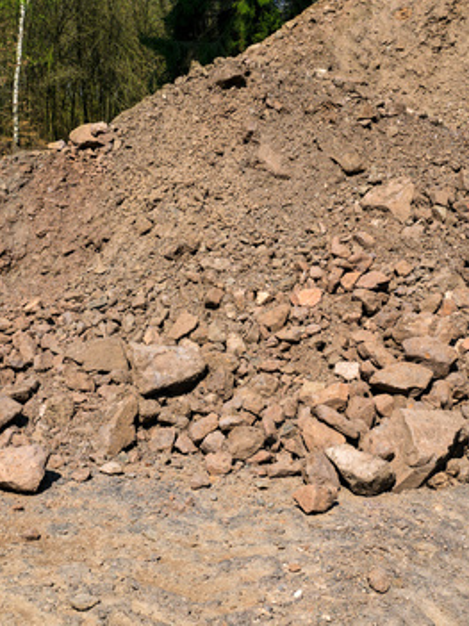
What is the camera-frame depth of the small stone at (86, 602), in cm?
305.9
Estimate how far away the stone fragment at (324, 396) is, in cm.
458.6
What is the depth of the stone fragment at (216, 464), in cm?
432.0
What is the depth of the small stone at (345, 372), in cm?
478.1
